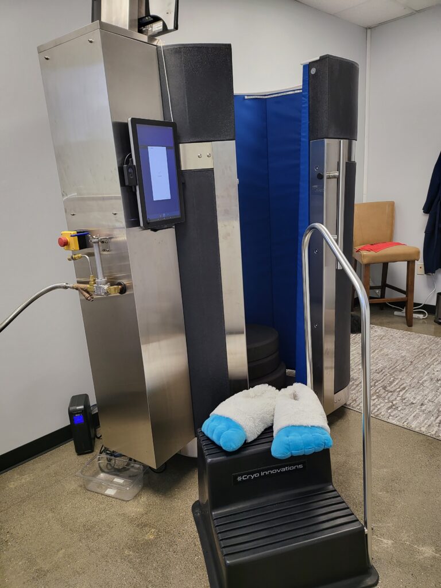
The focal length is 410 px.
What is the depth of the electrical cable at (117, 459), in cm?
207.4
